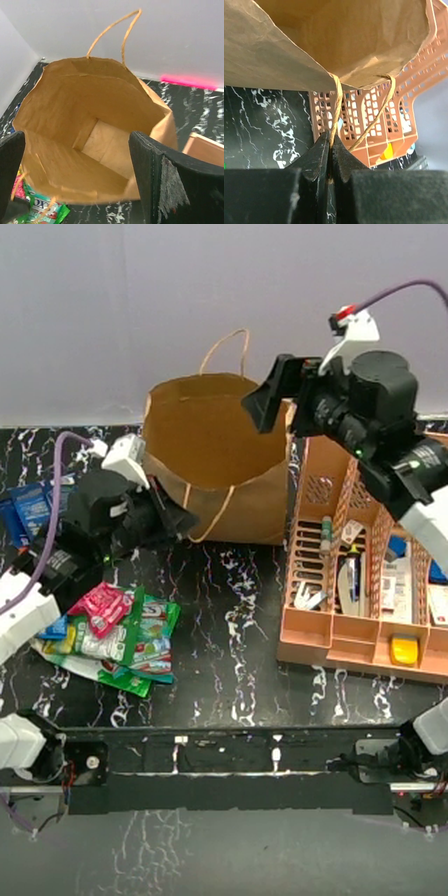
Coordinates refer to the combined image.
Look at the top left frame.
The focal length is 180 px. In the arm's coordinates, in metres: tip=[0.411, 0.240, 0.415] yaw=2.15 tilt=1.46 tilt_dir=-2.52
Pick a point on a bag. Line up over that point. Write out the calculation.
Bag: pixel (91, 135)
Going straight down, the gripper lands at: (139, 197)
Gap right in the image ≈ -0.114 m
Gap up in the image ≈ 0.184 m
Image right, in the arm's axes = (cos(yaw), sin(yaw)) = (cos(2.15), sin(2.15)) = (-0.547, 0.837)
Image up, in the arm's axes = (-sin(yaw), cos(yaw)) = (-0.837, -0.547)
Move = gap right · image right + gap up · image up = -0.114 · (-0.547, 0.837) + 0.184 · (-0.837, -0.547) = (-0.092, -0.196) m
New position = tip + move = (0.411, 0.240) + (-0.092, -0.196) = (0.319, 0.044) m
Distance to move = √((-0.092)² + (-0.196)²) = 0.217 m
Lined up before the move (within 0.02 m)? 0.217 ≥ 0.02, so no
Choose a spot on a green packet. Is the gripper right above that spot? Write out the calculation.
Green packet: pixel (37, 210)
Going straight down, the gripper lands at: (139, 197)
Gap right in the image ≈ -0.272 m
Gap up in the image ≈ -0.018 m
Image right, in the arm's axes = (cos(yaw), sin(yaw)) = (cos(2.15), sin(2.15)) = (-0.547, 0.837)
Image up, in the arm's axes = (-sin(yaw), cos(yaw)) = (-0.837, -0.547)
Move = gap right · image right + gap up · image up = -0.272 · (-0.547, 0.837) + (-0.018) · (-0.837, -0.547) = (0.164, -0.218) m
New position = tip + move = (0.411, 0.240) + (0.164, -0.218) = (0.575, 0.022) m
Distance to move = √(0.164² + (-0.218)²) = 0.273 m
Lined up (within 0.02 m)? 0.273 ≥ 0.02, so no
